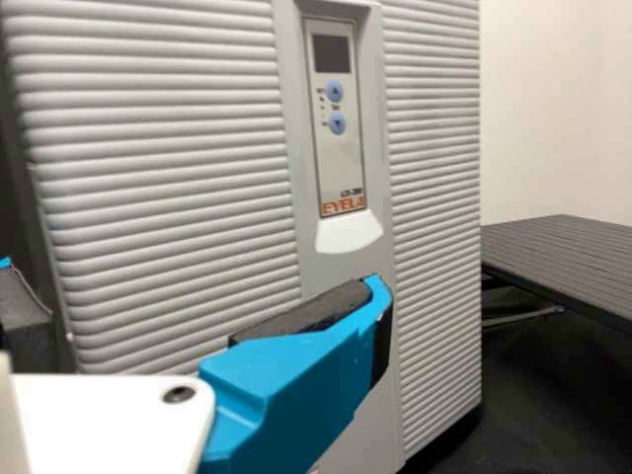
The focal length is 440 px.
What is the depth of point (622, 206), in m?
0.700
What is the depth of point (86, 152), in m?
0.190
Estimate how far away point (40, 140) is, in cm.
18.3
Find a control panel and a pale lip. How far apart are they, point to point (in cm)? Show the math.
Control panel: at (338, 147), depth ≈ 26.4 cm
Pale lip: at (348, 232), depth ≈ 27.5 cm
Offset across the image ≈ 5.1 cm
Depth offset = 27.5 - 26.4 = 1.1 cm
Total distance = √(offset across the image² + depth offset²) = √(5.1² + 1.1²) = 5.2 cm
